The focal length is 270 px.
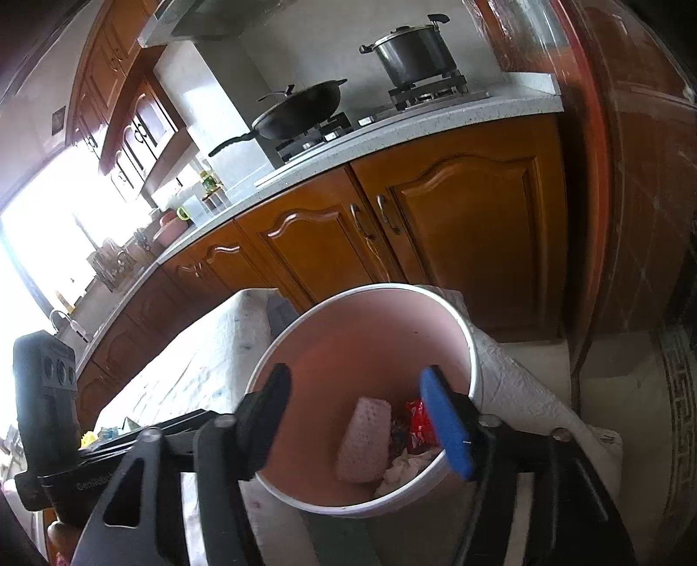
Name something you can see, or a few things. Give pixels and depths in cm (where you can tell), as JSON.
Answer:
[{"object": "red wrapper", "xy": [414, 425], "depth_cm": 28.5}, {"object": "wok", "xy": [301, 109], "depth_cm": 64.8}, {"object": "bin", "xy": [472, 348], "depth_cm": 15.5}, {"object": "foam net", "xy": [363, 440]}, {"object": "crumpled paper", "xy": [407, 468], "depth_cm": 24.6}]

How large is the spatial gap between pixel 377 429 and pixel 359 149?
49.3 cm

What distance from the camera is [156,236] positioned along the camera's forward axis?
1.520 metres

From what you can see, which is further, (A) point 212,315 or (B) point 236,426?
(A) point 212,315

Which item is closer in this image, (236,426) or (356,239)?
(236,426)

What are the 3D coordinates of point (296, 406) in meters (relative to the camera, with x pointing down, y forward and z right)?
(0.113, 0.262, -0.060)

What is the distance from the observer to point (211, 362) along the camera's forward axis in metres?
0.330

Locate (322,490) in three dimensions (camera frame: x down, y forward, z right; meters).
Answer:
(0.169, 0.192, -0.028)

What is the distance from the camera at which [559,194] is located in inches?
15.50

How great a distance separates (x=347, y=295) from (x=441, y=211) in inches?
15.37

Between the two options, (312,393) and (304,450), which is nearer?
(304,450)

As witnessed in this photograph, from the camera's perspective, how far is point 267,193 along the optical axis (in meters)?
0.652

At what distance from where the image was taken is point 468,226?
54.1 cm

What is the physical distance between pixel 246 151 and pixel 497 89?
0.913 meters

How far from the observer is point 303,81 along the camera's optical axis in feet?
2.663

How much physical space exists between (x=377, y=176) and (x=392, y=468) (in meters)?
0.530

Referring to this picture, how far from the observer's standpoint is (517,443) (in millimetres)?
66

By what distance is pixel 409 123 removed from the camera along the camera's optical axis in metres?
0.409
